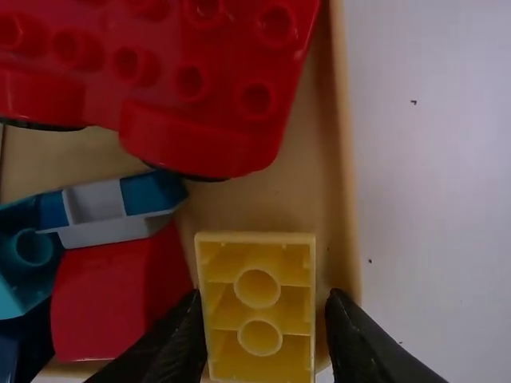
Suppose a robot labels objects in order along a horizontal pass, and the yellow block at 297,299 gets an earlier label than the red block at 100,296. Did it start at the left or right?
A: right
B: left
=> A
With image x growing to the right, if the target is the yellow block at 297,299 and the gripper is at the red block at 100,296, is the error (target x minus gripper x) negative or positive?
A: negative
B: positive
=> B
